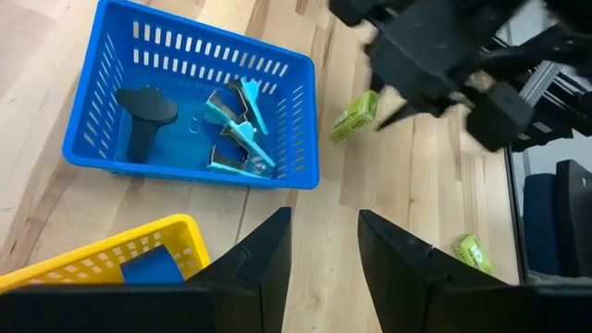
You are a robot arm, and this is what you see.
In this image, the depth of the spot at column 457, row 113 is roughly 42 centimetres.
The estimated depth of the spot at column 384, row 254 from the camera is 8 centimetres.
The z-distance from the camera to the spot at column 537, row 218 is 102 centimetres.
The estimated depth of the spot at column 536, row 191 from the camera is 107 centimetres.
